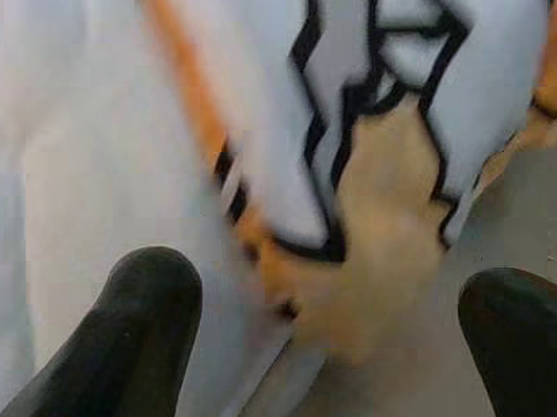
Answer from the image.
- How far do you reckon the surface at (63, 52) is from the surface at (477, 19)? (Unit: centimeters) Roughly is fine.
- 12 cm
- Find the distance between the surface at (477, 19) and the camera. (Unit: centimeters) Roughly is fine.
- 17 cm
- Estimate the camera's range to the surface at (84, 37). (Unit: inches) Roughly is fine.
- 5 in
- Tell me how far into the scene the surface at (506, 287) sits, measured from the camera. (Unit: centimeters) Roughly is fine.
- 9 cm
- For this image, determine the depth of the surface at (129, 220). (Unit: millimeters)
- 125 mm
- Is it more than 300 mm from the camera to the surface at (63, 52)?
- no
